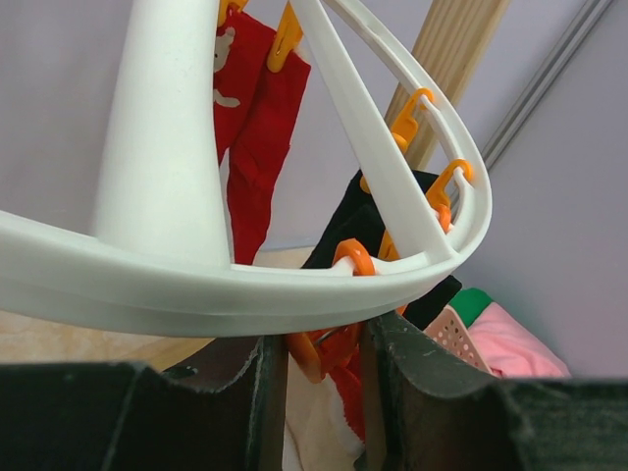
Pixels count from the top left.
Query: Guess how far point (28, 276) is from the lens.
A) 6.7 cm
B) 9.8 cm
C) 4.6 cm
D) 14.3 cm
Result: A)
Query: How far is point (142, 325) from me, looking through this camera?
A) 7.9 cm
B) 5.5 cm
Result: A)
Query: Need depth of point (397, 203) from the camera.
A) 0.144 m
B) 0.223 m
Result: A)
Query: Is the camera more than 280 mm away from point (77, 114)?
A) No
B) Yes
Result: B)
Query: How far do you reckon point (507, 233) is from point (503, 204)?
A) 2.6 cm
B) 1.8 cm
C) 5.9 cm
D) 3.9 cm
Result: C)
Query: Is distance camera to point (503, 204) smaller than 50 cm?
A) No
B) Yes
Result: A)
